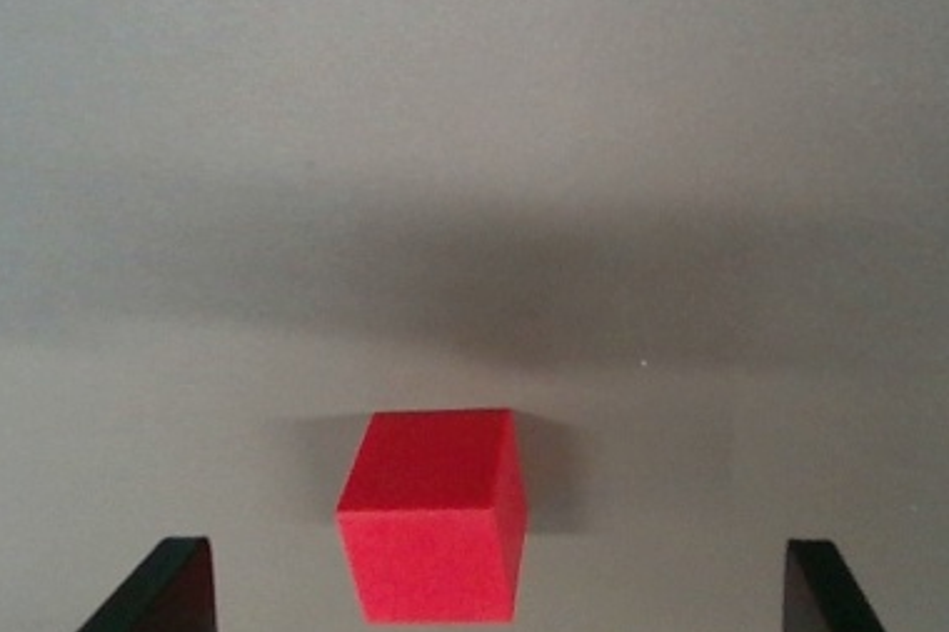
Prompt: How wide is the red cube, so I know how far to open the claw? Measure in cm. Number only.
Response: 4.3

